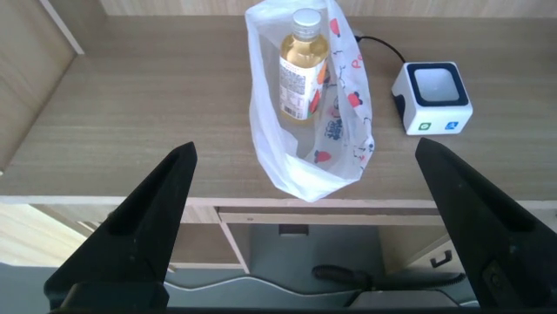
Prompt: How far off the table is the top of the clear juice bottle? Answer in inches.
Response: Its top is 7.1 inches up.

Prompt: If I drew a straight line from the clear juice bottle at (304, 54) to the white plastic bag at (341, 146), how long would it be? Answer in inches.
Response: Close to 6.2 inches.

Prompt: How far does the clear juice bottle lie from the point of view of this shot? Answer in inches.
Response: Looks like 15.2 inches.

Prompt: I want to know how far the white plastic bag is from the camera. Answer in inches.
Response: Somewhere near 18.2 inches.

